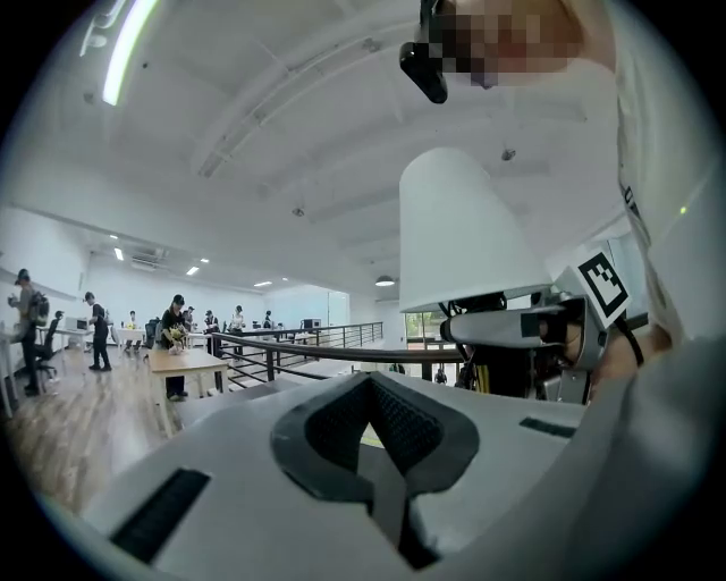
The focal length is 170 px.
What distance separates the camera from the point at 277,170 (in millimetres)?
2393

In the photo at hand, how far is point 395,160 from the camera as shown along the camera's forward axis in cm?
242.8

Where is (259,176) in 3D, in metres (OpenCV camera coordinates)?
(-1.831, -1.985, 2.415)

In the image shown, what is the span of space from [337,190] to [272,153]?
1364 millimetres

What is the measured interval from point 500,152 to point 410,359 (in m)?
3.420

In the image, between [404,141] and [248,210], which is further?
[248,210]

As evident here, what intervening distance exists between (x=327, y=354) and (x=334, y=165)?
9.376 ft

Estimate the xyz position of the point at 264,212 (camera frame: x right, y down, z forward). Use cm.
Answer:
(-218.9, -170.1, 331.6)

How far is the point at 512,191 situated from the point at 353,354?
15.089ft

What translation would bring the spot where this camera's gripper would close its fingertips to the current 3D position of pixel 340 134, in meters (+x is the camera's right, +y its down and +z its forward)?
(-0.327, -2.241, 1.810)

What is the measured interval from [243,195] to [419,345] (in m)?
8.728

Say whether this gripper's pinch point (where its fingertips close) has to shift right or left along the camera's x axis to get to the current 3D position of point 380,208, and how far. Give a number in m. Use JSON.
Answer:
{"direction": "right", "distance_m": 0.386}

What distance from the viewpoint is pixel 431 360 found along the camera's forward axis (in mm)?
911

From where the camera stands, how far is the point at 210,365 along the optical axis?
53.32 inches

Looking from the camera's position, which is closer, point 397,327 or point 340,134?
point 340,134

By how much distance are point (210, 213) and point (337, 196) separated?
7.919 ft

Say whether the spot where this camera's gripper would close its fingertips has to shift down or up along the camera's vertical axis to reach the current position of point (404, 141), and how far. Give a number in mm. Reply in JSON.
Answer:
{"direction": "up", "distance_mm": 2261}

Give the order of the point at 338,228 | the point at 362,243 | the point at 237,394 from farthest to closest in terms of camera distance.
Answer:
the point at 362,243 > the point at 338,228 > the point at 237,394

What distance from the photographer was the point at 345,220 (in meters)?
4.162

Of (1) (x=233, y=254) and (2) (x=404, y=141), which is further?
(1) (x=233, y=254)

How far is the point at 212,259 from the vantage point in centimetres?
227.5

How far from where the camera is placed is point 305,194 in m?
3.108

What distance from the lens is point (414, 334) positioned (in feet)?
26.651

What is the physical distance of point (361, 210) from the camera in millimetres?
3787

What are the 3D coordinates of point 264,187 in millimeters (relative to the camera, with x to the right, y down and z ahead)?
(-1870, -1928, 2710)

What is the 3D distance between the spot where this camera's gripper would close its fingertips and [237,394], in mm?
1281

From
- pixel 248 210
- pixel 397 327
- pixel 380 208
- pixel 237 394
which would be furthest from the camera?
pixel 397 327
